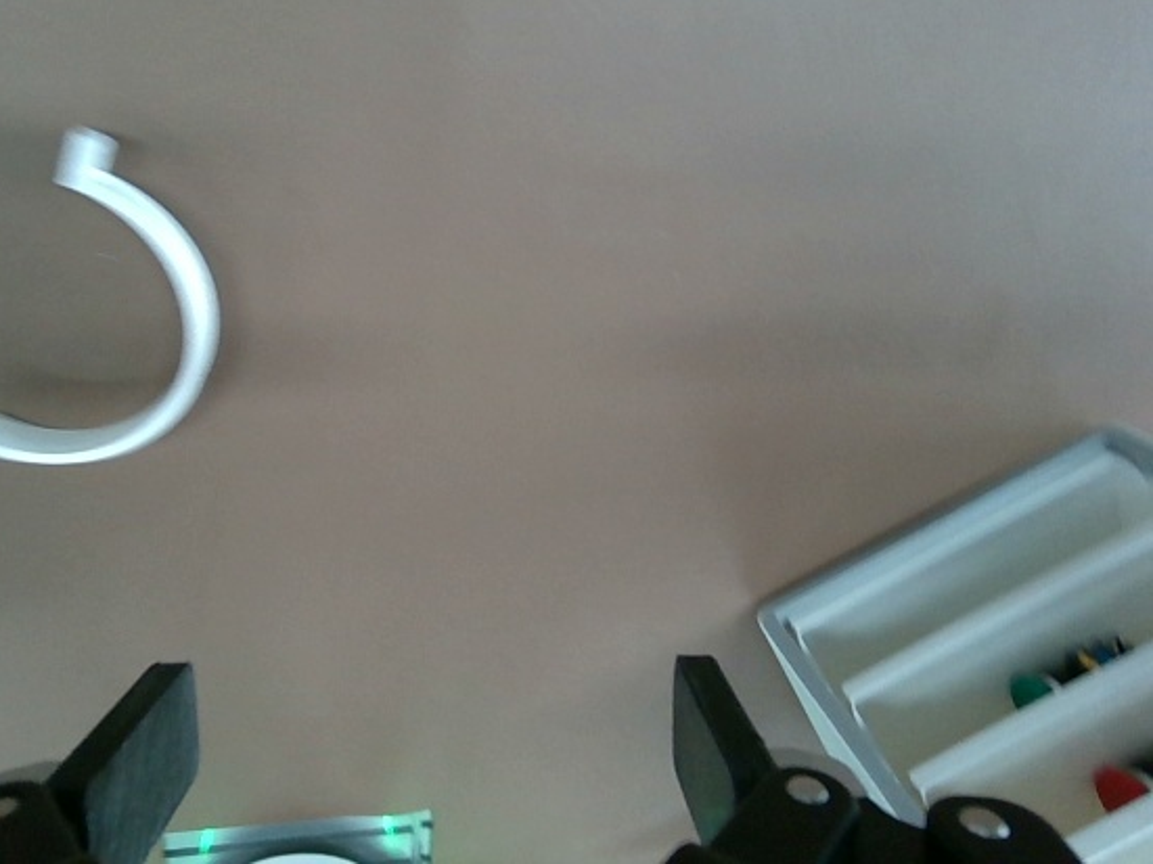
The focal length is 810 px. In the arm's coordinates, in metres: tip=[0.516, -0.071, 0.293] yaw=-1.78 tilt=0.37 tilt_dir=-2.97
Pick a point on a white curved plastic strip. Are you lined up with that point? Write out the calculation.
White curved plastic strip: pixel (3, 436)
Going straight down, the gripper lands at: (387, 256)
Error right in the image ≈ -0.212 m
Error up in the image ≈ -0.082 m
Image right, in the arm's axes = (cos(yaw), sin(yaw)) = (cos(-1.78), sin(-1.78)) = (-0.208, -0.978)
Image up, in the arm's axes = (-sin(yaw), cos(yaw)) = (0.978, -0.208)
Move = error right × image right + error up × image up = -0.212 × (-0.208, -0.978) + (-0.082) × (0.978, -0.208) = (-0.036, 0.224) m
Target = tip + move = (0.516, -0.071) + (-0.036, 0.224) = (0.480, 0.153) m
Length of the move = √((-0.036)² + 0.224²) = 0.227 m
Lined up (within 0.02 m)? 0.227 ≥ 0.02, so no
